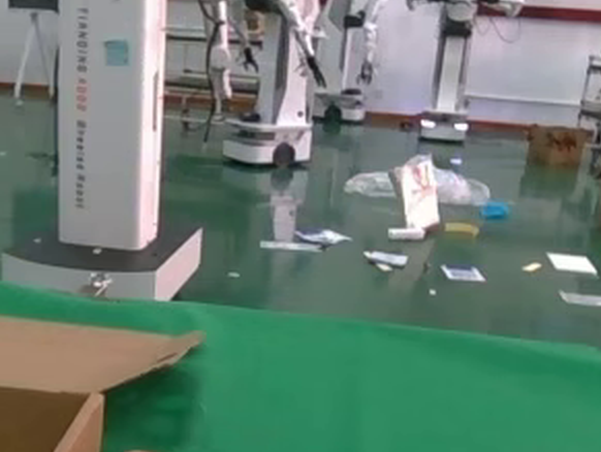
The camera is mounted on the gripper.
Estimate depth: pixel (271,432).
1: 0.07m
2: 0.55m
3: 0.14m
4: 0.28m
=> 2
how far away is pixel (467,81) from the camera in this shot
1: 6.39m
2: 3.92m
3: 2.41m
=> 1
Which lies at the greater depth: pixel (137,296) or pixel (397,238)?
1: pixel (397,238)
2: pixel (137,296)
=> 1
How far apart are pixel (546,11) and pixel (467,81) in real space, point to point?
1: 0.72m
2: 0.35m
=> 1
